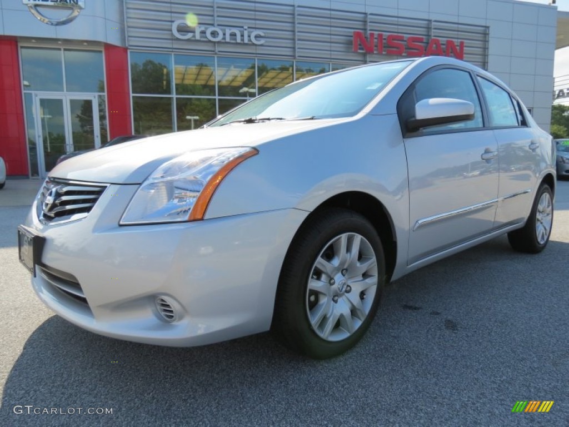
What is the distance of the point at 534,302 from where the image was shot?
9.35 feet

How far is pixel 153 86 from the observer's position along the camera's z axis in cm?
1422

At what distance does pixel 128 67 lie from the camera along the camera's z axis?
13.9 metres

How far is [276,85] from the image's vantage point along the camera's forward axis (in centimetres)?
1591

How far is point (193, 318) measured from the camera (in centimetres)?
165

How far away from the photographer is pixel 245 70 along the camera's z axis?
1502 centimetres

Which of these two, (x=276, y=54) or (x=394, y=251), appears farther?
(x=276, y=54)

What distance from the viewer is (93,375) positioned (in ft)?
6.46

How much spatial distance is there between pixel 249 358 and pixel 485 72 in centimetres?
302

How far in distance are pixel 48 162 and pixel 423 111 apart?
46.7 feet

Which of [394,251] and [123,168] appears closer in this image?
[123,168]

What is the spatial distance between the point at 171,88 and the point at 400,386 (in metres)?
14.1

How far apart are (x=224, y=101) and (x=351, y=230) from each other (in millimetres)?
13793

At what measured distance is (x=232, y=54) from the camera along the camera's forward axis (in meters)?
14.7

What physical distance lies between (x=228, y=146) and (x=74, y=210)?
734mm

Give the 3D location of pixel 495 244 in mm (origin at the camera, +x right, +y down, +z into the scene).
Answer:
(2206, 328, 4473)

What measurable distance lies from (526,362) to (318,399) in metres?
1.07

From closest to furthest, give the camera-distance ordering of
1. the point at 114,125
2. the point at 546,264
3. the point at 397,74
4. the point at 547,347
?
the point at 547,347
the point at 397,74
the point at 546,264
the point at 114,125

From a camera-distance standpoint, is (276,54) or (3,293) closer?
(3,293)

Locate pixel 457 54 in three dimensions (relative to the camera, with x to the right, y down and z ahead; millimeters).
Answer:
(6942, -6405, 17250)

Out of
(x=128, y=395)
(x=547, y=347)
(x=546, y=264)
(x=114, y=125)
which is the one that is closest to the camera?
(x=128, y=395)

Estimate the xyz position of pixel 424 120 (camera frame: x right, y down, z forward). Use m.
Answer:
(0.77, -0.51, 2.36)

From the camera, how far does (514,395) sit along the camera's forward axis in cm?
181
